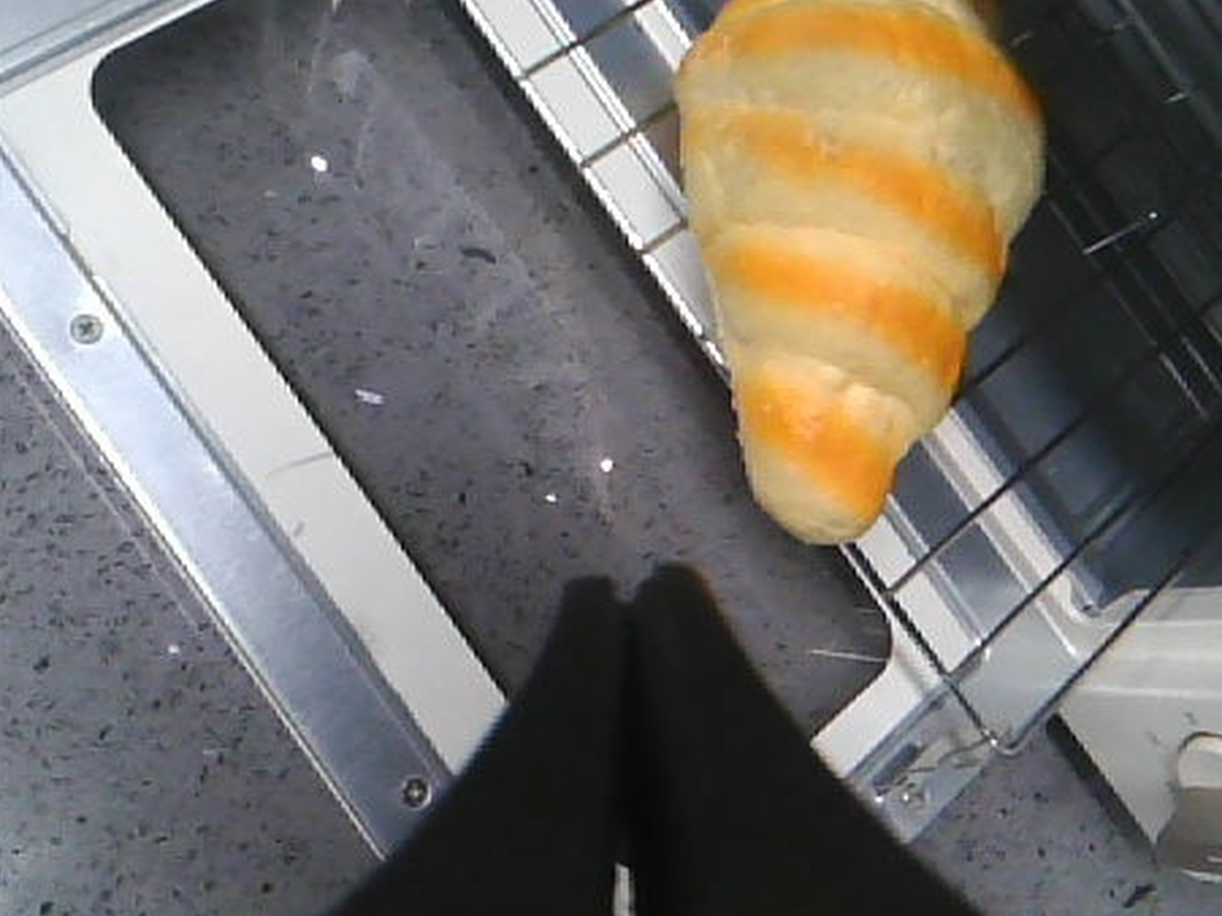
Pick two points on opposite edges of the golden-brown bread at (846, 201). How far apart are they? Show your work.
Actual span ≈ 7.4 cm
Edge pixels: (697, 235), (1040, 157)
Span in pixels = sqrt((1040 - 697)^2 + (235 - 157)^2) = 352 px
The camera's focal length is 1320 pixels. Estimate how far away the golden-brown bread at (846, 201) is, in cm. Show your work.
Distance = focal length * actual span / span in pixels = 1320 * 7.4 / 352 = 27.8 cm
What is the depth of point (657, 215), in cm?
33.1
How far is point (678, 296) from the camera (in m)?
0.324
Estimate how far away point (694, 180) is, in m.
0.282
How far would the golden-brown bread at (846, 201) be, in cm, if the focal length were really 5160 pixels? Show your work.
Distance = focal length * actual span / span in pixels = 5160 * 7.4 / 352 = 108.5 cm
